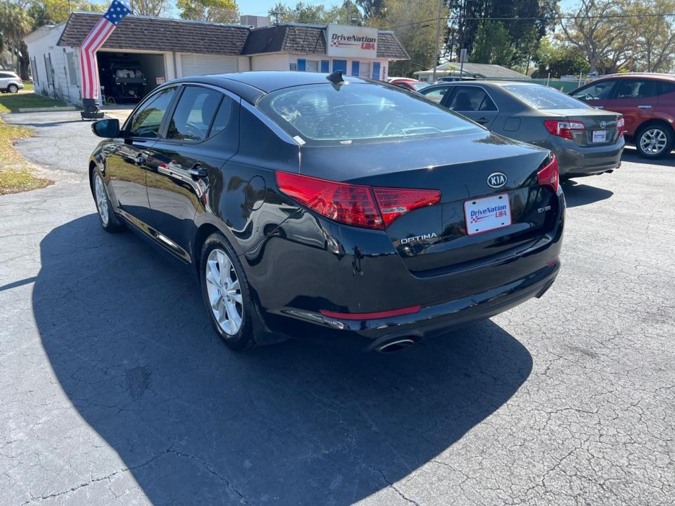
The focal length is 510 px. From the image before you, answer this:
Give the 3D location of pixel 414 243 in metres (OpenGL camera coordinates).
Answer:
(0.37, 0.05, -2.47)

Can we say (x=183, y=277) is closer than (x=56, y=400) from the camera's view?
No

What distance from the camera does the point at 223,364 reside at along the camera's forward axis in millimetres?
3207

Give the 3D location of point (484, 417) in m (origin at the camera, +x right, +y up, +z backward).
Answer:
(0.77, -0.87, -2.70)

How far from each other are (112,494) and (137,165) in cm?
290

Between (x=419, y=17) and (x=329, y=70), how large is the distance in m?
31.5

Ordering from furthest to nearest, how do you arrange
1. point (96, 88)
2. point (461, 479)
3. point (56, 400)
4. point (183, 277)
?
point (96, 88), point (183, 277), point (56, 400), point (461, 479)

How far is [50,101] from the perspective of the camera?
27.0m

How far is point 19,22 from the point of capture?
5309cm

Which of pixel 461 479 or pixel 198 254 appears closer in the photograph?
pixel 461 479

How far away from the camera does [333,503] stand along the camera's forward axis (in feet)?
7.13

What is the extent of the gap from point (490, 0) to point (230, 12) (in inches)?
1147

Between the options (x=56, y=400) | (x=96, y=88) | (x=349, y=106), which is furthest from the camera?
(x=96, y=88)

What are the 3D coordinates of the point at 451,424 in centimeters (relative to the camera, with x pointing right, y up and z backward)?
(59, -89, -265)

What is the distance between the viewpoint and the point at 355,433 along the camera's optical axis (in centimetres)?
260

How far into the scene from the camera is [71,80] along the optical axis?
80.6 feet

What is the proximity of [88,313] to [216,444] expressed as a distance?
1.95 meters

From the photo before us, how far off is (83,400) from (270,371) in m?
1.05

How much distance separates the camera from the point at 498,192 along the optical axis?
2.72m

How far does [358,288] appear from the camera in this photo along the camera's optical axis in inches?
94.3

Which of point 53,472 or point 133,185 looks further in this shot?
point 133,185

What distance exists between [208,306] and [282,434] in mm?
1208

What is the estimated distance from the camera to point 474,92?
8.03 metres
